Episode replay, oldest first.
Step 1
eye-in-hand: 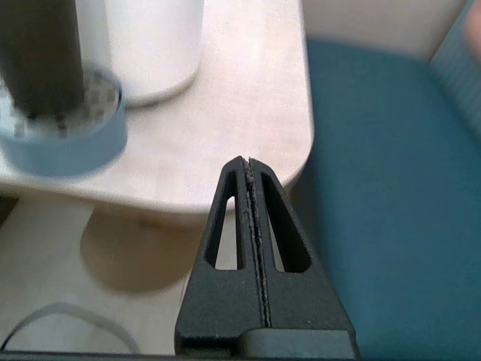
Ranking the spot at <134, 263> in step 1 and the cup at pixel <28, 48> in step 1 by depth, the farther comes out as the spot at <134, 263> in step 1.
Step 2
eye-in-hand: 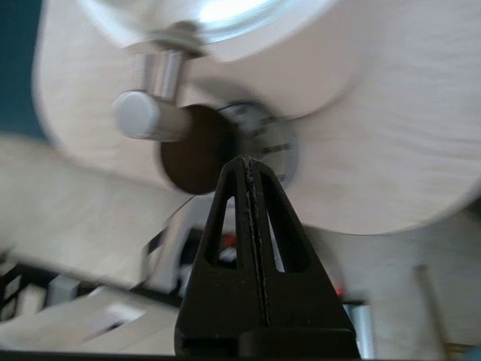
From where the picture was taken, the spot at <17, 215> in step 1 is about 102.5 cm away.
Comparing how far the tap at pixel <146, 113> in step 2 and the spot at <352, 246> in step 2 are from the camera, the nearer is the tap at pixel <146, 113> in step 2.
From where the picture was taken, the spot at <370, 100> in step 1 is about 102.3 cm away.
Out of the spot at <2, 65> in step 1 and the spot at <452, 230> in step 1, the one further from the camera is the spot at <452, 230> in step 1.
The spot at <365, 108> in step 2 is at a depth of 38.1 cm.
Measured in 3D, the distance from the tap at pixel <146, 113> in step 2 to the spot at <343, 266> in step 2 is 102.8 cm.
